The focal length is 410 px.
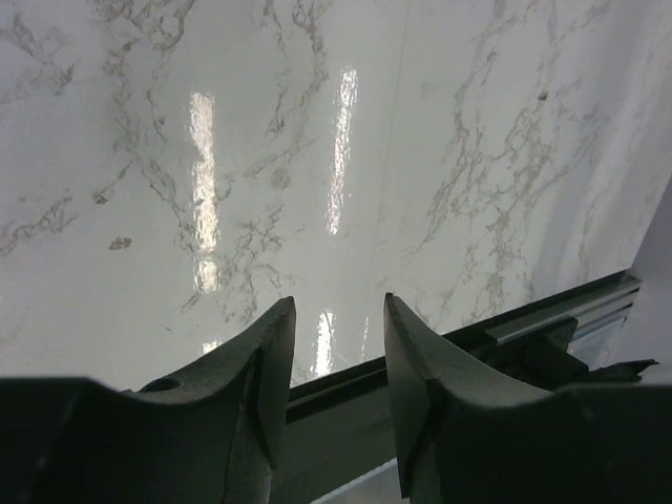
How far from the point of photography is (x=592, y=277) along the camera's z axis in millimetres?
563

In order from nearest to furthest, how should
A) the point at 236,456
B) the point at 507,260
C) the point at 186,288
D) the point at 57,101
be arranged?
the point at 236,456, the point at 57,101, the point at 186,288, the point at 507,260

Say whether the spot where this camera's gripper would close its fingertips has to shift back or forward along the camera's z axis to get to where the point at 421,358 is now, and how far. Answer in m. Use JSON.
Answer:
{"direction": "back", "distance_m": 0.060}

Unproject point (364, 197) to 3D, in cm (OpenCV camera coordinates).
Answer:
(1.6, -3.9, 28.5)

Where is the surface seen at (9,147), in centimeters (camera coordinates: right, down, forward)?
(-13.9, -4.4, 17.0)

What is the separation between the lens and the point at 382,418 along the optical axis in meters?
0.408

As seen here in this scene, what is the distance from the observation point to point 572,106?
0.374 meters

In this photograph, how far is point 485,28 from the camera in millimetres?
282

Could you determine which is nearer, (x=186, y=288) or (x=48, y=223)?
(x=48, y=223)

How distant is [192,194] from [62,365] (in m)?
0.116

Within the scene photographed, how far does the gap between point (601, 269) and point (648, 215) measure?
0.109 meters

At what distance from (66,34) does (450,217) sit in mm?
277

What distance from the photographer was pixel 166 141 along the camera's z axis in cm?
20.2

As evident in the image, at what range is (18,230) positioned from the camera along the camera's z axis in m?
0.184

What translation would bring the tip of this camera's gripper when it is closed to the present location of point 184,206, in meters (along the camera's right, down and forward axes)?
(-0.083, -0.044, 0.071)

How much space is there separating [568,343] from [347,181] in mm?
482

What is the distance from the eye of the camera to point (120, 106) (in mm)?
186

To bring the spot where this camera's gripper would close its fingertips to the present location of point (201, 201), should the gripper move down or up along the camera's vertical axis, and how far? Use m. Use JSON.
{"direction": "up", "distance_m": 0.047}

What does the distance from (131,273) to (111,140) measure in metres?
0.070

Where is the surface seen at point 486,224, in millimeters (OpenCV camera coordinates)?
(132, -27, 376)

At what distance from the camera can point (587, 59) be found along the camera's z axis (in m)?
0.358

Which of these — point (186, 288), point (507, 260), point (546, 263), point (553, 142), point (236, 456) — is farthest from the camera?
point (546, 263)

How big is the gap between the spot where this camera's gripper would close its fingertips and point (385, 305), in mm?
18

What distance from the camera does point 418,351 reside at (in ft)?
0.308

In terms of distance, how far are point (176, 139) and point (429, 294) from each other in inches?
9.92

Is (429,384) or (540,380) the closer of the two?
(429,384)

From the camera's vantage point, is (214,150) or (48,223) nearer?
(48,223)
